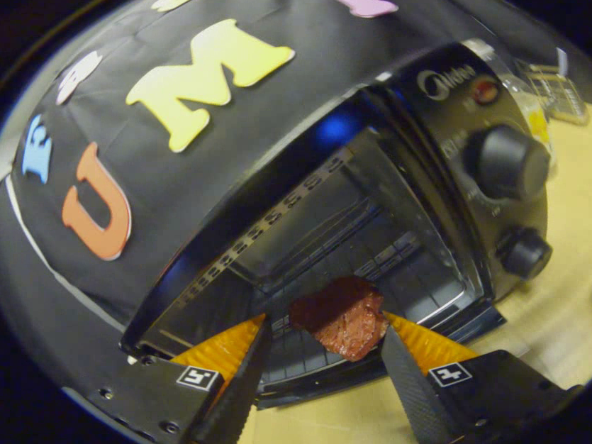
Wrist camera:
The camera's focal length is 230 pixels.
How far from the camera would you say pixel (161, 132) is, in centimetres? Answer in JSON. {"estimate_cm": 41.9}
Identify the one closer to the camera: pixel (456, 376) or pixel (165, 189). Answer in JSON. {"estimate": "pixel (456, 376)"}
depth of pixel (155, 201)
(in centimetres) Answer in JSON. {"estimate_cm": 46.4}
